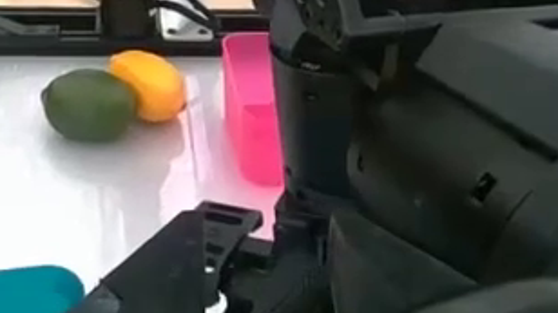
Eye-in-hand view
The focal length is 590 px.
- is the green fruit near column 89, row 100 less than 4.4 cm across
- Nope.
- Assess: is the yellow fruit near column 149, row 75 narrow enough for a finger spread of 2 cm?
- Nope.
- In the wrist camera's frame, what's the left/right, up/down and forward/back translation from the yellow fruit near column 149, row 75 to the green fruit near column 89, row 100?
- 4.3 cm left, 2.1 cm down, 2.2 cm back.
